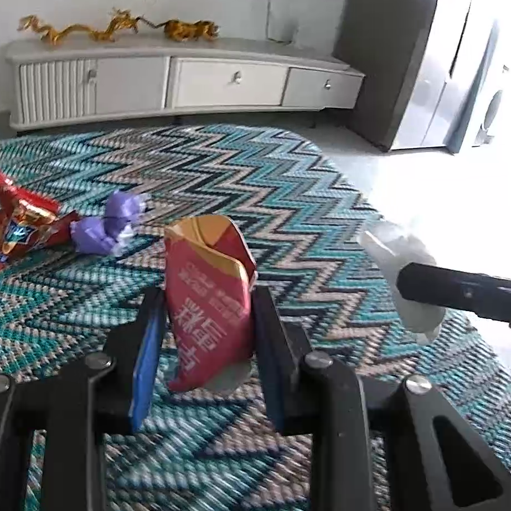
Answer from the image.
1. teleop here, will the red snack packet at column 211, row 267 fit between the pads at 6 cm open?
yes
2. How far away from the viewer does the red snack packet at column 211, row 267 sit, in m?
0.112 m
